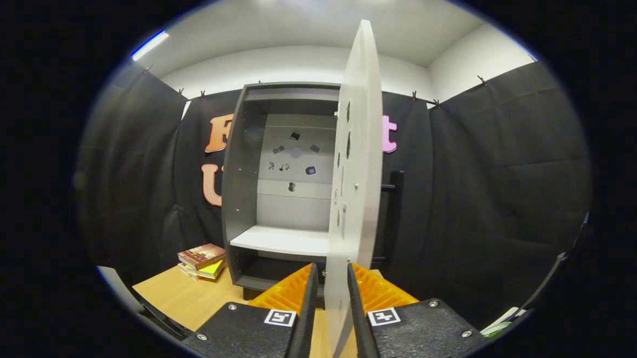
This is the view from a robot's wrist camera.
| the pale shelf near 280,241 depth estimate (metres) | 0.554 |
| closest to lens, the point at 247,97 or the point at 447,90 | point at 247,97 |
| dist the point at 423,185 to the pale shelf near 280,241 (metres) | 0.838 |
